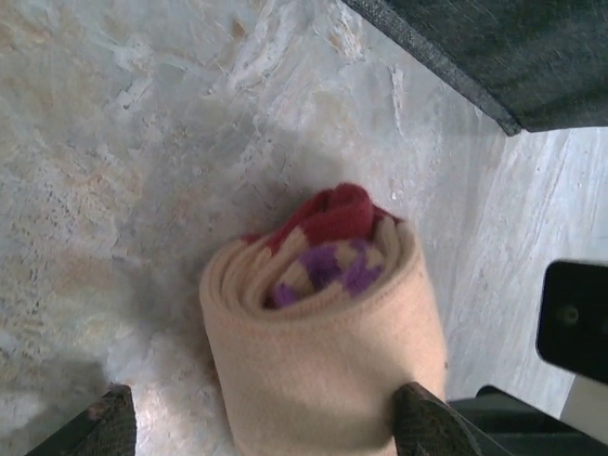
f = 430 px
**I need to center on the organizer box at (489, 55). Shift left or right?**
right

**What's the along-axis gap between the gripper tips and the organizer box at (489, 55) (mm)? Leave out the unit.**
111

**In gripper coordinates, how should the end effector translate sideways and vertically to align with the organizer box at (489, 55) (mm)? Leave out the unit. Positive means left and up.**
-86, 69

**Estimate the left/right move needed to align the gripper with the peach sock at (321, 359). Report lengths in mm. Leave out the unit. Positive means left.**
-12

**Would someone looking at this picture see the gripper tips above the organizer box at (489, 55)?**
no

